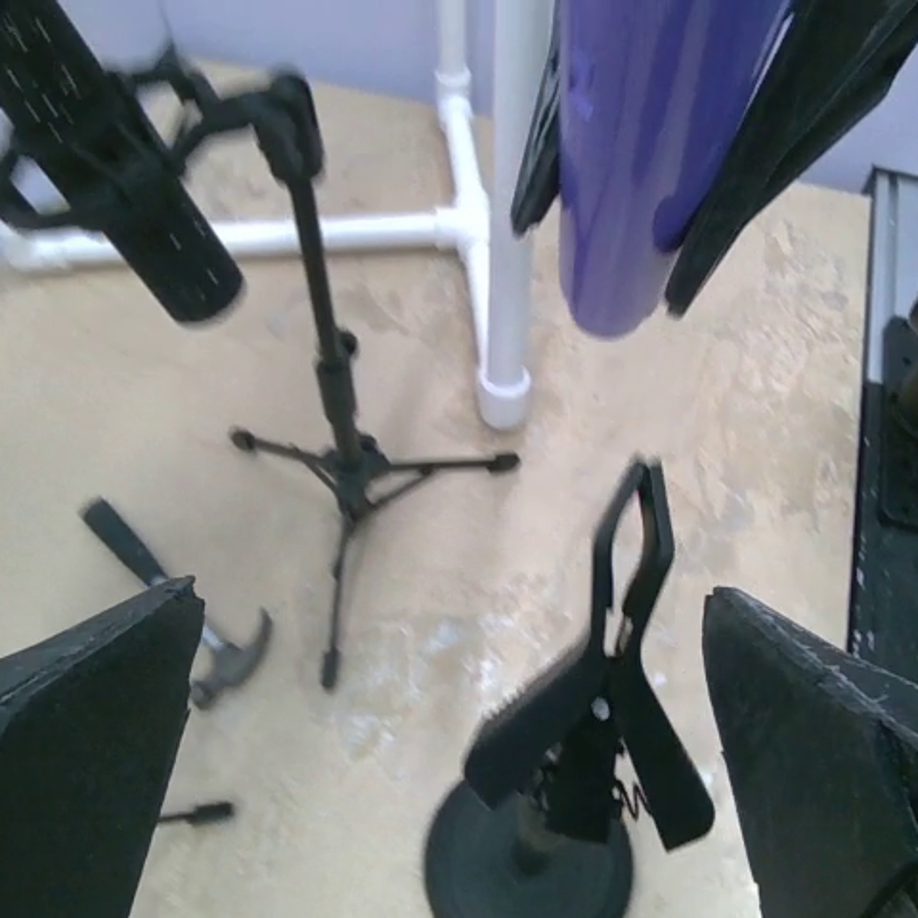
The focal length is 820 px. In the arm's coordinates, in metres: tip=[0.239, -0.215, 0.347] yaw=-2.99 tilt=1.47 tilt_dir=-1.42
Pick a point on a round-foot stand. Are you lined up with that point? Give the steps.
Round-foot stand: at (498, 874)
Where the gripper would land if lowered vertically: (477, 900)
Gap right in the picture ≈ 0.011 m
Gap up in the picture ≈ 0.011 m
Picture right, in the arm's axes = (cos(yaw), sin(yaw)) = (cos(-2.99), sin(-2.99)) = (-0.989, -0.151)
Picture up, in the arm's axes = (-sin(yaw), cos(yaw)) = (0.151, -0.989)
Move = gap right × picture right + gap up × picture up = 0.011 × (-0.989, -0.151) + 0.011 × (0.151, -0.989) = (-0.009, -0.013) m
Goal = tip + move = (0.239, -0.215) + (-0.009, -0.013) = (0.230, -0.228) m
Distance to move = √((-0.009)² + (-0.013)²) = 0.016 m
Lined up (within 0.02 m)? 0.016 < 0.02, so yes
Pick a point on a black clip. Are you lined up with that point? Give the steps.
Black clip: at (588, 716)
Where the gripper would land if lowered vertically: (477, 900)
Gap right in the picture ≈ 0.027 m
Gap up in the picture ≈ -0.011 m, ignoring height (the point only appears above the landing spot because of the viewpoint)
Picture right, in the arm's axes = (cos(yaw), sin(yaw)) = (cos(-2.99), sin(-2.99)) = (-0.989, -0.151)
Picture up, in the arm's axes = (-sin(yaw), cos(yaw)) = (0.151, -0.989)
Move = gap right × picture right + gap up × picture up = 0.027 × (-0.989, -0.151) + (-0.011) × (0.151, -0.989) = (-0.028, 0.007) m
Goal = tip + move = (0.239, -0.215) + (-0.028, 0.007) = (0.211, -0.208) m
Distance to move = √((-0.028)² + 0.007²) = 0.029 m
Lined up (within 0.02 m)? 0.029 ≥ 0.02, so no
